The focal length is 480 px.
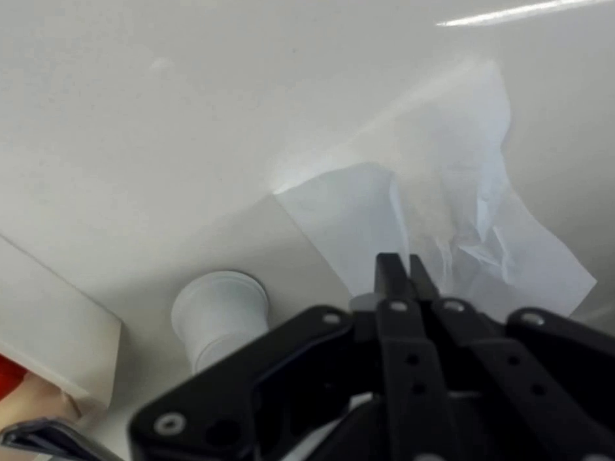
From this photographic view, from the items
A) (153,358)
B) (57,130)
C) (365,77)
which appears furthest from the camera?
(153,358)

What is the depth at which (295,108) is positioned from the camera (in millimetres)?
226

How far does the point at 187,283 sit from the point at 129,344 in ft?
0.151

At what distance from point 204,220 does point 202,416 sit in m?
0.157

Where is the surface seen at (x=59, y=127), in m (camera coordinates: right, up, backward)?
(-0.105, 0.044, -0.204)

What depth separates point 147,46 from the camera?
20.1 centimetres

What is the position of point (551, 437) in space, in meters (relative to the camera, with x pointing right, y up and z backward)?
(0.038, -0.032, -0.074)

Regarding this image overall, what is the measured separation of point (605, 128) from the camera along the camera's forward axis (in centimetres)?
27.6

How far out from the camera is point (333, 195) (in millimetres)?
247

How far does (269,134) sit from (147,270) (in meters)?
0.091

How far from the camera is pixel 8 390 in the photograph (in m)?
0.186

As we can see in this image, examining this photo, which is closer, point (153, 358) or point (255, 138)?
point (255, 138)

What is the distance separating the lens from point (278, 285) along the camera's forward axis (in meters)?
0.261

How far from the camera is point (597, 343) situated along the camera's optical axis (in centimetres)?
11.0

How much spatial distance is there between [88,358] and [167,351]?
6.0cm

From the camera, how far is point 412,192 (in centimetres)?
26.0
